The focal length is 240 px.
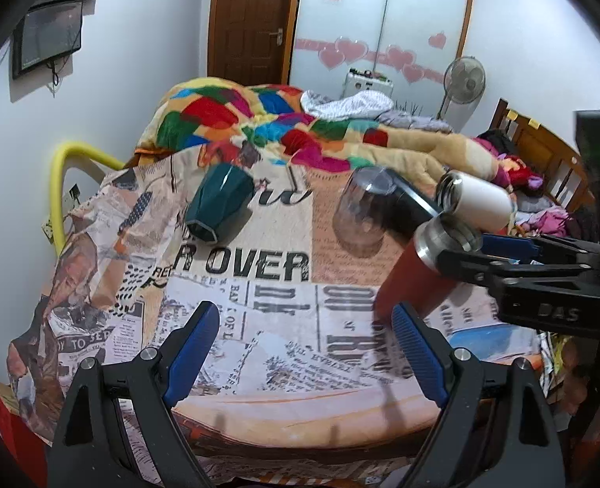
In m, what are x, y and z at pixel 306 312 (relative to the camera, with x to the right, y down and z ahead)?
(0.007, 0.070, 0.243)

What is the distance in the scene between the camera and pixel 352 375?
0.659 ft

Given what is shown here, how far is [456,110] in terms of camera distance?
1607 mm

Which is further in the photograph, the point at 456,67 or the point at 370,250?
the point at 456,67

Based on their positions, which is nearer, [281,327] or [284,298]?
[281,327]

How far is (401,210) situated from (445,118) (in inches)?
89.62

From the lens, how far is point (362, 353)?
21.6cm

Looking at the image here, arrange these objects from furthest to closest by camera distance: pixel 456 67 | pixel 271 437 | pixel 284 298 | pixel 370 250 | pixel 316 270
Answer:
1. pixel 456 67
2. pixel 370 250
3. pixel 316 270
4. pixel 284 298
5. pixel 271 437

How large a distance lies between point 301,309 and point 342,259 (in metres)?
0.08

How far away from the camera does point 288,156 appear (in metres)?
0.65

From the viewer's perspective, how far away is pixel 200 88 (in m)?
0.67

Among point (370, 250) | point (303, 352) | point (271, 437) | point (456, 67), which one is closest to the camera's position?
point (271, 437)

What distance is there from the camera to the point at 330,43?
1.49 metres

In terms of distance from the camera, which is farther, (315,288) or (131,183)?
(131,183)

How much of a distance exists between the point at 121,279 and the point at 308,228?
33.2 cm

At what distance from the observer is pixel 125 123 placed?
3.710 feet

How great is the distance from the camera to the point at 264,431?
0.16 m

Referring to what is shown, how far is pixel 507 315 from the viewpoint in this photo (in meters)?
0.08

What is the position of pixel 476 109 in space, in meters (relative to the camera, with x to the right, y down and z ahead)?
(1.451, -1.108, 1.361)

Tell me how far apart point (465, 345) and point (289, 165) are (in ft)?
1.68

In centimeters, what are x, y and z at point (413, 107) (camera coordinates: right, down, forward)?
(105.2, -127.5, 180.9)

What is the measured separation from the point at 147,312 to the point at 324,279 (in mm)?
246

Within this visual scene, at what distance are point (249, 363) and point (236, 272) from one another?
0.347 feet
